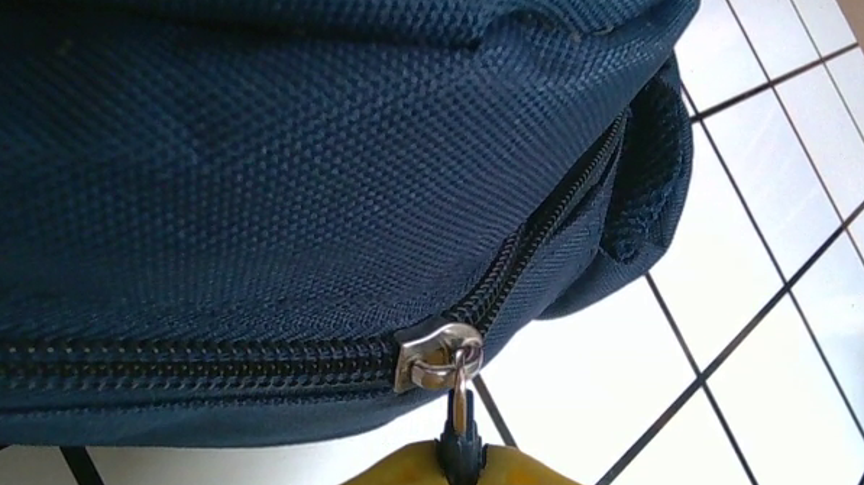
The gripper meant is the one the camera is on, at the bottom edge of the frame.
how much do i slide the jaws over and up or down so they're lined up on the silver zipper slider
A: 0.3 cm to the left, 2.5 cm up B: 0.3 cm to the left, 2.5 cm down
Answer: A
